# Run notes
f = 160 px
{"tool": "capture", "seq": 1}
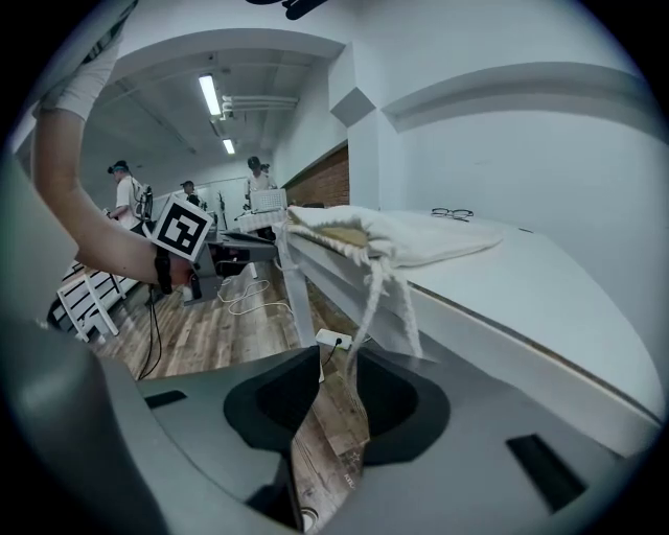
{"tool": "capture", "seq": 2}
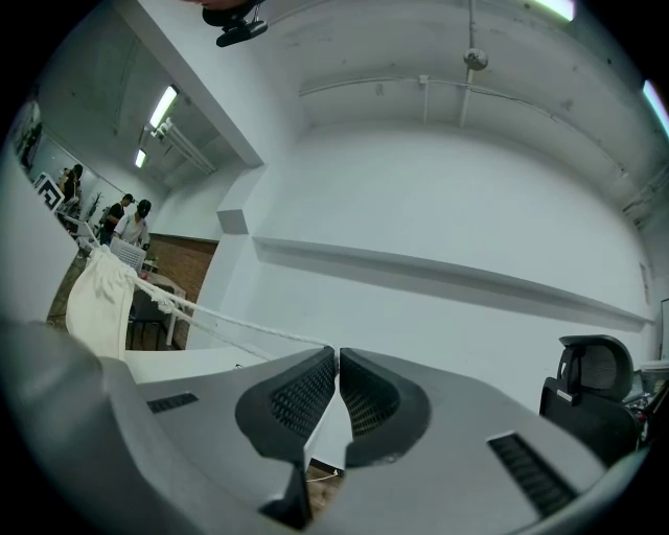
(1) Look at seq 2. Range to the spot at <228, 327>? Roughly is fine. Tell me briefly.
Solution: Roughly 4 feet.
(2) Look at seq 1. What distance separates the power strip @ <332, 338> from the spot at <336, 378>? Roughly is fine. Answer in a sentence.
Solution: I get 1 foot.
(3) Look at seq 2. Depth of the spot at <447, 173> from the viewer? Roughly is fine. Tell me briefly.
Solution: Looks like 3 feet.
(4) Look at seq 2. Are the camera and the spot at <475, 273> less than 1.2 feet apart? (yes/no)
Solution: no
